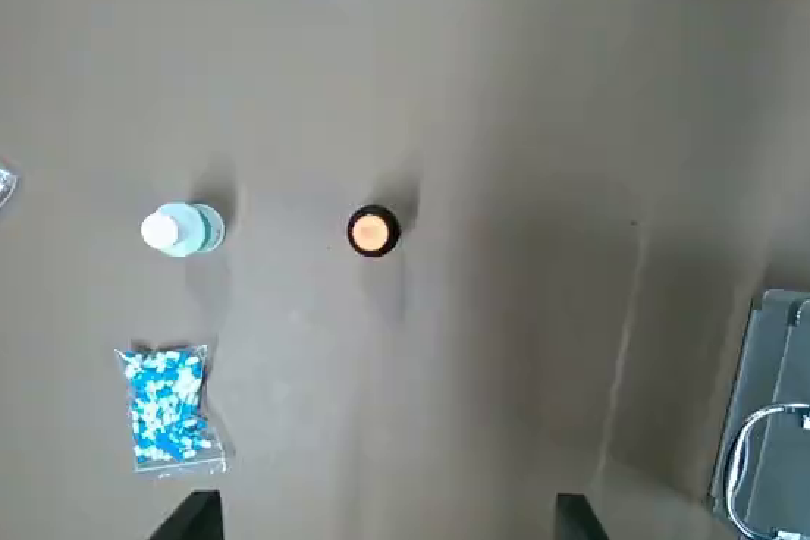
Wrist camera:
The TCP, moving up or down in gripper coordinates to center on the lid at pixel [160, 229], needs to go 8.3 cm up.
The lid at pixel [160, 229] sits 37.7 cm from the gripper's fingertips.
